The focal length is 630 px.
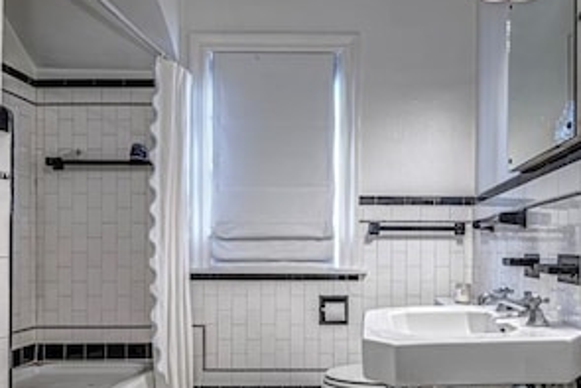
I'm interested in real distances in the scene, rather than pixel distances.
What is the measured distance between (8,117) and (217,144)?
158cm

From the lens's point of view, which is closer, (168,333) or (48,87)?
(168,333)

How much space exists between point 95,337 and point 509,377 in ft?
8.11

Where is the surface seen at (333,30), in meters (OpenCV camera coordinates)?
(0.23, -0.79, 3.14)

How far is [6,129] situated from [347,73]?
1802 mm

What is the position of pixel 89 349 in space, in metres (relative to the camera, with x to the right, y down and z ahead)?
(-0.97, 0.78, 3.34)

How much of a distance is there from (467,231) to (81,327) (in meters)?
1.98

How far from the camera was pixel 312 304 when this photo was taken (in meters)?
3.06

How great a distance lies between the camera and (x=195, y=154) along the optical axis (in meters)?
3.18

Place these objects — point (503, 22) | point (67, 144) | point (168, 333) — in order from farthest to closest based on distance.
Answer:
point (67, 144) → point (168, 333) → point (503, 22)

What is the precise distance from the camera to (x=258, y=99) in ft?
10.5

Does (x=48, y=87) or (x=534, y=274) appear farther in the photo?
(x=48, y=87)

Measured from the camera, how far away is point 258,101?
3.19 meters

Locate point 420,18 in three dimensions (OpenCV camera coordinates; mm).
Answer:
(643, -851, 3085)

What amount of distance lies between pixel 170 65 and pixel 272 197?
2.44ft

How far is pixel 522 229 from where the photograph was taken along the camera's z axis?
1.99m

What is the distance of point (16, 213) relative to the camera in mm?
3304

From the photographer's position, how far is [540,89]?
170 cm

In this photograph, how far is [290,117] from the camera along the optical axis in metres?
3.16

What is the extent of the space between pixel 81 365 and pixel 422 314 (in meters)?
1.97

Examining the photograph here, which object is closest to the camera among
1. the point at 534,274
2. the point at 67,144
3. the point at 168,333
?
the point at 534,274

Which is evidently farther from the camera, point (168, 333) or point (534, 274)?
point (168, 333)

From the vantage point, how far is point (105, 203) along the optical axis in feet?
11.1
